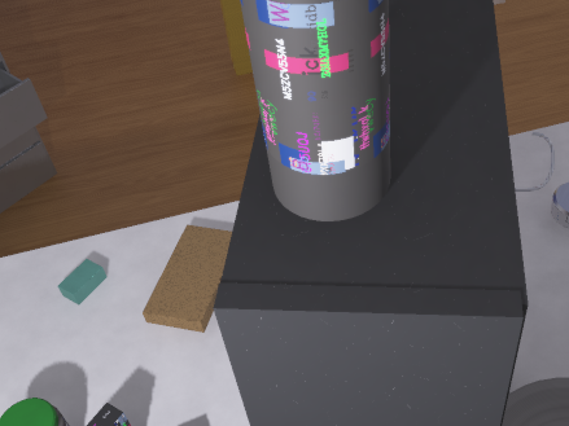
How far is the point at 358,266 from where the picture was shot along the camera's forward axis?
42.6cm

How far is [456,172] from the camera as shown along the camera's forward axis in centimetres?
46.8

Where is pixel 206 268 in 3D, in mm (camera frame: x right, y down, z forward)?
(-117, 85, 1149)

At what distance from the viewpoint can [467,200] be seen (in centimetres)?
45.1

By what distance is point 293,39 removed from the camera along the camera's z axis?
0.358m

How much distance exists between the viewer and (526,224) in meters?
1.168

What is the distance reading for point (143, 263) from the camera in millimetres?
1207

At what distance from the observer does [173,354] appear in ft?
3.553

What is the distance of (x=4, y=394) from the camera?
3.517 ft

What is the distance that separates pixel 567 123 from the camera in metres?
1.319
